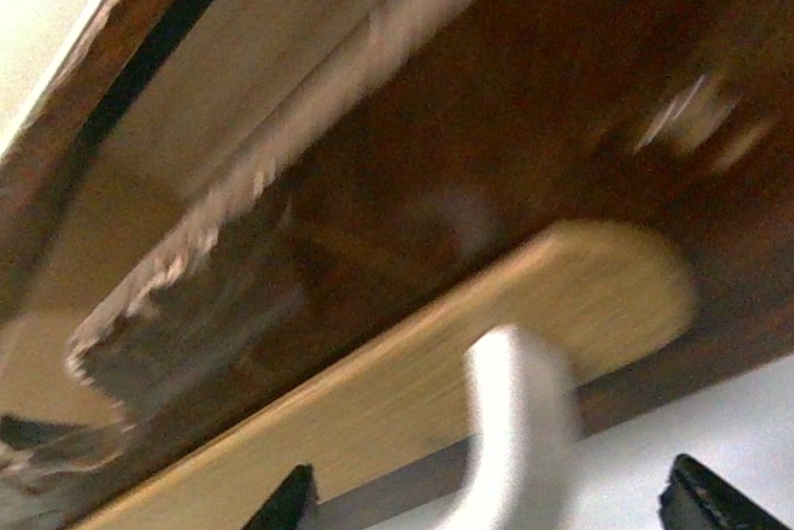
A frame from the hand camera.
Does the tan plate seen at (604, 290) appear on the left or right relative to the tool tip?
right
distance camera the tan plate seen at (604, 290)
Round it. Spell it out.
ten centimetres
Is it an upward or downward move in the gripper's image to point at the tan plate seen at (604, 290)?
up
